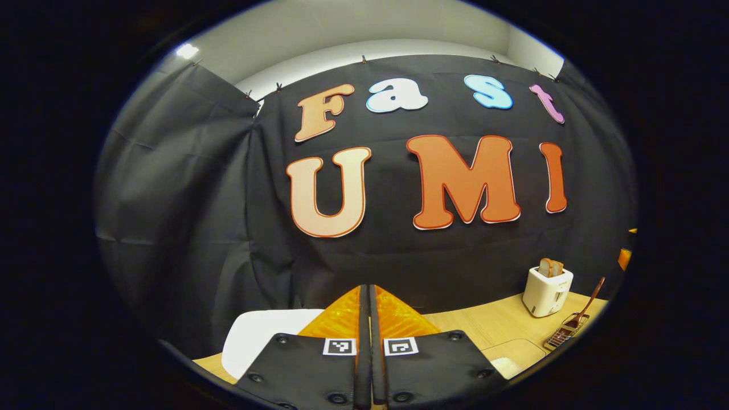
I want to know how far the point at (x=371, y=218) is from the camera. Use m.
about 0.509 m
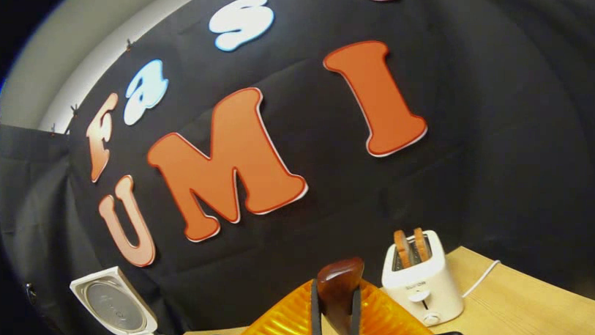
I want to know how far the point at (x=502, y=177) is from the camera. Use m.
about 0.424 m
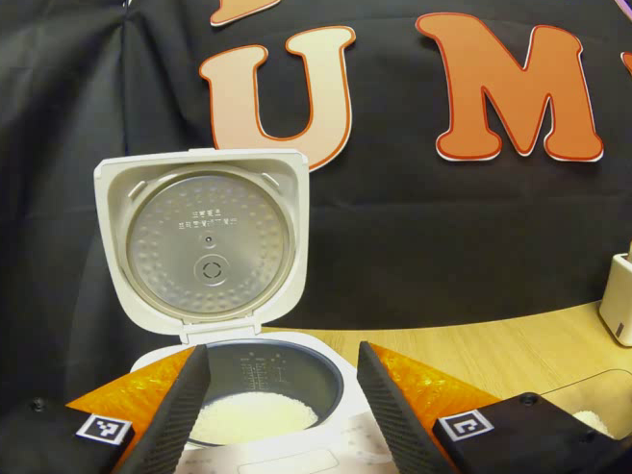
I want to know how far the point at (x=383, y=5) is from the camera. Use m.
about 0.392 m
